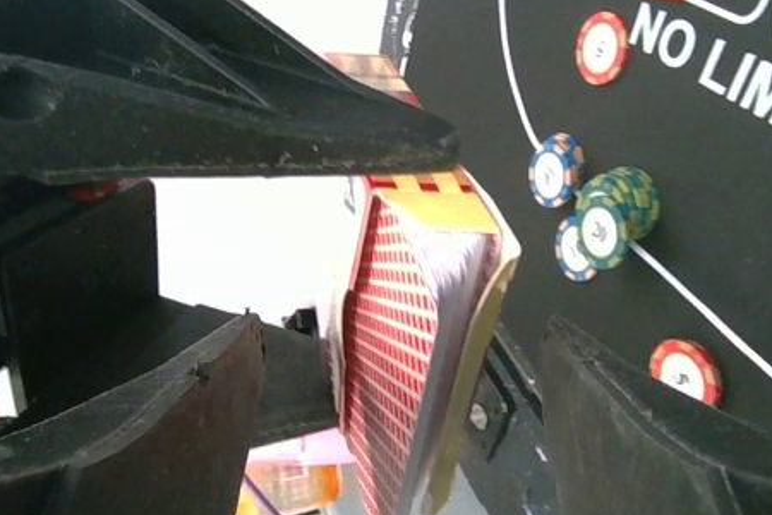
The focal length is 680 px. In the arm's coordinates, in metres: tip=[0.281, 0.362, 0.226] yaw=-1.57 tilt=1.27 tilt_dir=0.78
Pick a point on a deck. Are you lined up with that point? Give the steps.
Deck: pixel (402, 371)
Where the gripper would land if lowered straight down: (399, 329)
Offset right in the image ≈ 0.029 m
Offset up in the image ≈ 0.001 m
Image right, in the arm's axes = (cos(yaw), sin(yaw)) = (cos(-1.57), sin(-1.57)) = (0.001, -1.000)
Image up, in the arm's axes = (-sin(yaw), cos(yaw)) = (1.000, 0.001)
Move = offset right × image right + offset up × image up = 0.029 × (0.001, -1.000) + 0.001 × (1.000, 0.001) = (0.001, -0.029) m
Goal = tip + move = (0.281, 0.362) + (0.001, -0.029) = (0.282, 0.333) m
Length of the move = √(0.001² + (-0.029)²) = 0.029 m
Lined up (within 0.02 m)? 0.029 ≥ 0.02, so no
